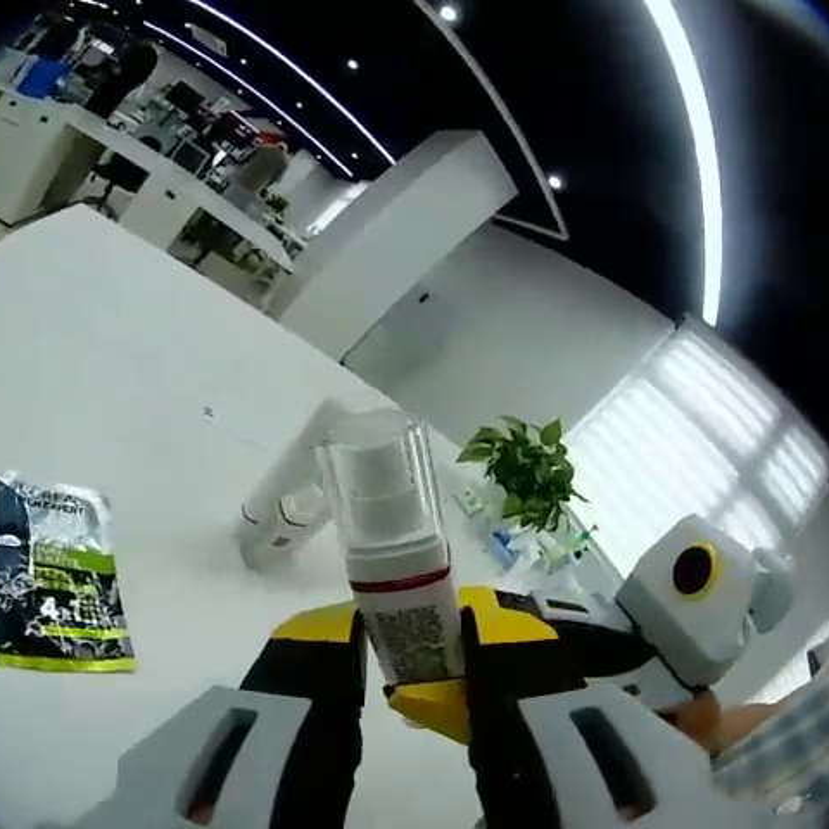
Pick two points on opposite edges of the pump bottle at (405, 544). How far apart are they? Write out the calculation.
True size ≈ 2.6 cm
Edges: (344, 557), (445, 536)
Size in the image = √((445 - 344)² + (557 - 536)²) = 103 px
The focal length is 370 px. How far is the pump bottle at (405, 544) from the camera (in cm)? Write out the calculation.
Depth = focal length · true size / size in the image = 370 · 2.6 / 103 = 9.3 cm
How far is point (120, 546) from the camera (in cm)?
21.8
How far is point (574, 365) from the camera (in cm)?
249.5
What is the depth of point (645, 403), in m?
2.113
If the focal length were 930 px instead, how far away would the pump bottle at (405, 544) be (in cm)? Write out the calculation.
Depth = focal length · true size / size in the image = 930 · 2.6 / 103 = 23.5 cm
